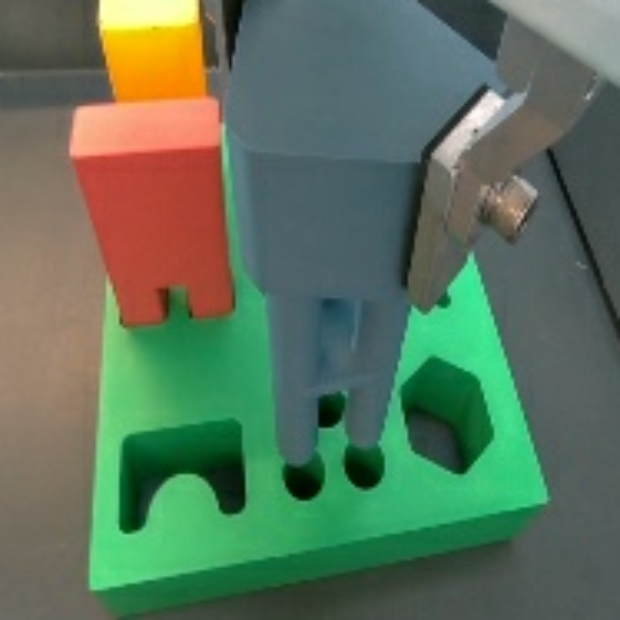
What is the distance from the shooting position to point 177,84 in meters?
0.278

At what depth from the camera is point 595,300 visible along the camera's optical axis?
0.387 metres

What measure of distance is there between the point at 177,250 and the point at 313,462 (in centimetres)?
11.1

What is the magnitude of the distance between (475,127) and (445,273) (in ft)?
0.103

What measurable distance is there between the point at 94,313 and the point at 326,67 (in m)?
0.276

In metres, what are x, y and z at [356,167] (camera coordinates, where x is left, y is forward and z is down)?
(-0.011, 0.118, -0.025)

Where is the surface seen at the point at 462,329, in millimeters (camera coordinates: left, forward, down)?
(-91, 309, 9)

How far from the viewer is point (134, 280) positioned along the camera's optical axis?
271 mm

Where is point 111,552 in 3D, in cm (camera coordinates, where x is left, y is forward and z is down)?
(9.3, 24.6, 8.5)

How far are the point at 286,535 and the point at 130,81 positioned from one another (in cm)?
19.4

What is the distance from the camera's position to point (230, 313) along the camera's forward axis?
0.995 ft

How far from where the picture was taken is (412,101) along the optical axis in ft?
0.406

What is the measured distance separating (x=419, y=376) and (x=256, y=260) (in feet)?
0.605

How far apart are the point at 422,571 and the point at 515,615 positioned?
0.053 metres

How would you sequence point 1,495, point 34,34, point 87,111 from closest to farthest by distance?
point 87,111 → point 1,495 → point 34,34

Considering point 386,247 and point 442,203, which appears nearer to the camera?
point 442,203

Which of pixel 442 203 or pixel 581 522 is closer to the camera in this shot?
pixel 442 203

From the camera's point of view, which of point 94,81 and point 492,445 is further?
point 94,81

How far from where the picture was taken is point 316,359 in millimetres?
192

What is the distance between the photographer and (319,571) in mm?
282

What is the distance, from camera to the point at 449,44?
13.2 cm

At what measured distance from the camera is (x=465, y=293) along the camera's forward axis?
0.319 metres

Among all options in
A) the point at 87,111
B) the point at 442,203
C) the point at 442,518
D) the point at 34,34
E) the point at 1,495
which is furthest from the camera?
the point at 34,34
